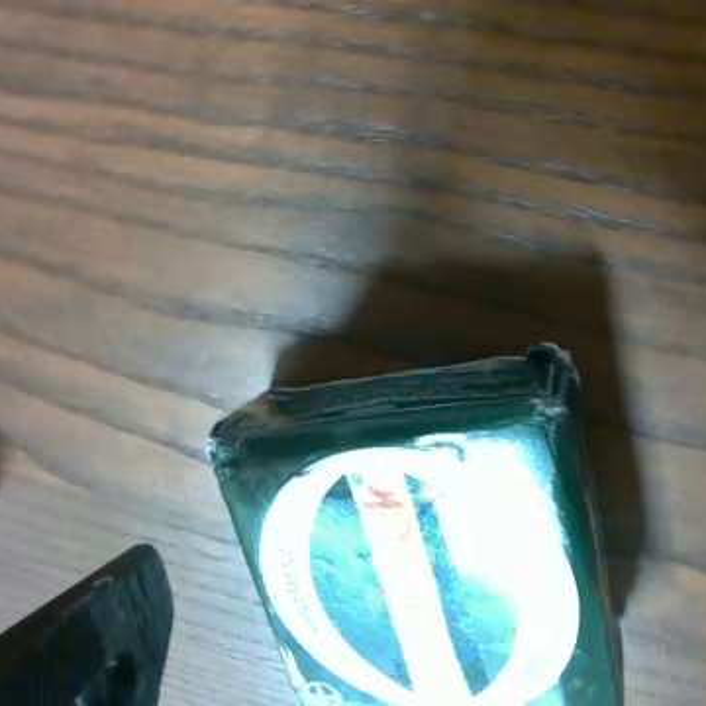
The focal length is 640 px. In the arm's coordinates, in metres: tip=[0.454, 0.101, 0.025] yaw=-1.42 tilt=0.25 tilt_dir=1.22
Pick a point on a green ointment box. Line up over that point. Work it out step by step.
Green ointment box: at (406, 491)
Going straight down, the gripper lands at: (437, 558)
Offset right in the picture ≈ -0.005 m
Offset up in the picture ≈ 0.012 m
Picture right, in the arm's axes = (cos(yaw), sin(yaw)) = (cos(-1.42), sin(-1.42)) = (0.150, -0.989)
Picture up, in the arm's axes = (-sin(yaw), cos(yaw)) = (0.989, 0.150)
Move = offset right × picture right + offset up × picture up = -0.005 × (0.150, -0.989) + 0.012 × (0.989, 0.150) = (0.011, 0.007) m
Goal = tip + move = (0.454, 0.101) + (0.011, 0.007) = (0.465, 0.108) m
Distance to move = √(0.011² + 0.007²) = 0.013 m
Lined up before moving (within 0.02 m)? 0.013 < 0.02, so yes
